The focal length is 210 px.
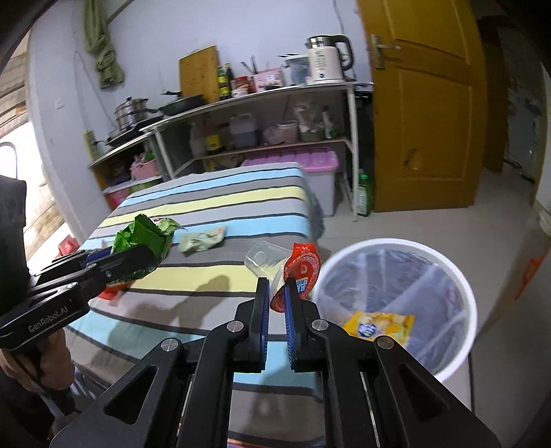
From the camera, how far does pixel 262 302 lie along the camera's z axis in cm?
9.5

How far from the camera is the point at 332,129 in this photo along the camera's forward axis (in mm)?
1086

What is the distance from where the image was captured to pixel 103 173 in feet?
3.838

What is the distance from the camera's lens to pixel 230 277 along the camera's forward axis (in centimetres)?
25.2

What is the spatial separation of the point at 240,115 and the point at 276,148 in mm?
305

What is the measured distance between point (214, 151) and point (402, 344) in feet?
4.508

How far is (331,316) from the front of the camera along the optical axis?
0.304 metres

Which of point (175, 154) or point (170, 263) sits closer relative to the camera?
point (170, 263)

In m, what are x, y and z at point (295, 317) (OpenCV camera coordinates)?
(0.009, 0.037, 0.085)

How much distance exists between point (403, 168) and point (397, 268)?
35.08 inches

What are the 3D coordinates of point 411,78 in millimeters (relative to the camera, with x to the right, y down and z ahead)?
(656, -732, 647)

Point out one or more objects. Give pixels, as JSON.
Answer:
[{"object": "bin", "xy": [461, 286]}]

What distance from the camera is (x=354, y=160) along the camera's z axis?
91.6cm

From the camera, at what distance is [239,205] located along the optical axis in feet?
1.293

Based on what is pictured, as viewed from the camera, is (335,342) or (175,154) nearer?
(335,342)

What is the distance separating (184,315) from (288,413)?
154 millimetres

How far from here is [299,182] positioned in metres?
0.436
